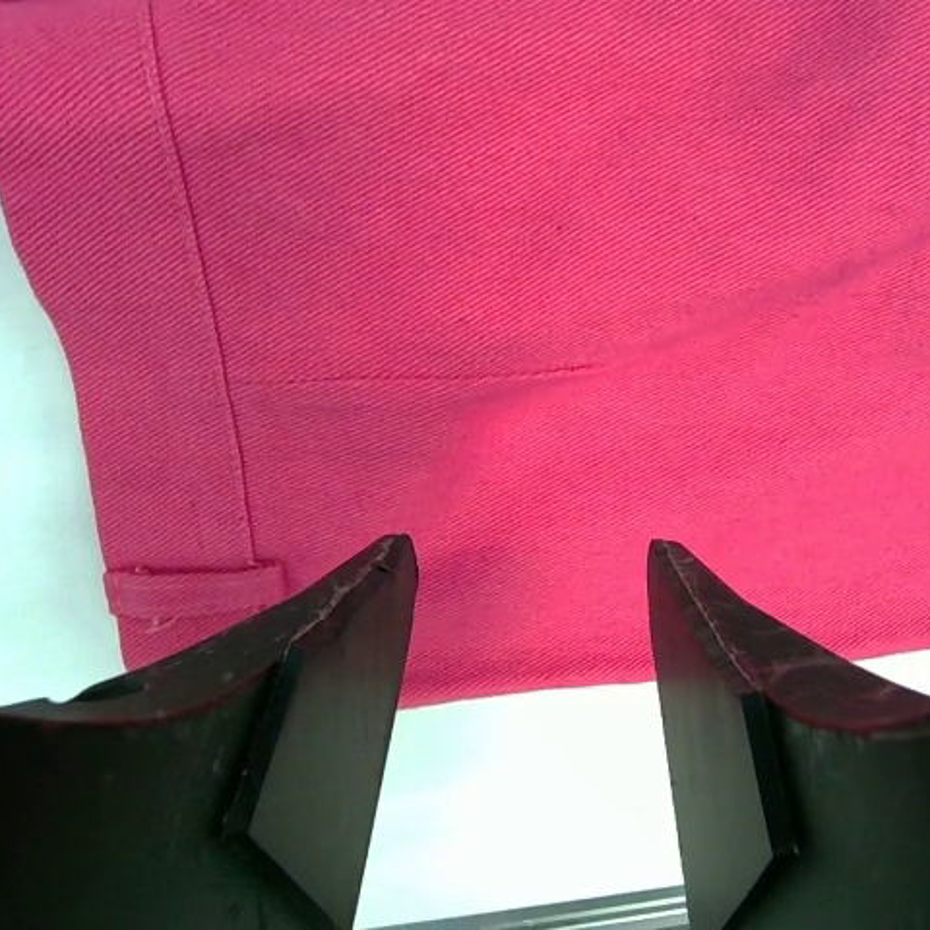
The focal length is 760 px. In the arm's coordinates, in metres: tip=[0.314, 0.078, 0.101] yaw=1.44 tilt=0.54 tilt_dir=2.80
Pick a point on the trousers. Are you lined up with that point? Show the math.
Trousers: pixel (628, 291)
Spot straight below the gripper: (512, 440)
Offset right in the picture ≈ 0.032 m
Offset up in the picture ≈ 0.043 m
Picture right, in the arm's axes = (cos(yaw), sin(yaw)) = (cos(1.44), sin(1.44)) = (0.130, 0.991)
Picture up, in the arm's axes = (-sin(yaw), cos(yaw)) = (-0.991, 0.130)
Move = offset right × picture right + offset up × picture up = 0.032 × (0.130, 0.991) + 0.043 × (-0.991, 0.130) = (-0.038, 0.037) m
Goal = tip + move = (0.314, 0.078) + (-0.038, 0.037) = (0.276, 0.115) m
Distance to move = √((-0.038)² + 0.037²) = 0.053 m
Lined up (within 0.02 m)? 0.053 ≥ 0.02, so no
